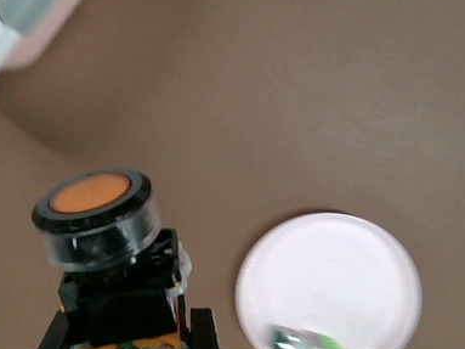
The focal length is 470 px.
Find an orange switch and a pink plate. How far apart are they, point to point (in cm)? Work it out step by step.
Orange switch: at (98, 221), depth: about 12.3 cm
Pink plate: at (327, 290), depth: about 50.5 cm
Difference in the image plane: about 22.8 cm
Depth difference = 50.5 - 12.3 = 38.2 cm
Straight-line distance = sqrt(difference in the image plane^2 + depth difference^2) = sqrt(22.8^2 + 38.2^2) = 44.5 cm
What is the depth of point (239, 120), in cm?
49.6
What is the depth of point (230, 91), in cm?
49.3
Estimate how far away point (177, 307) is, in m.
0.138
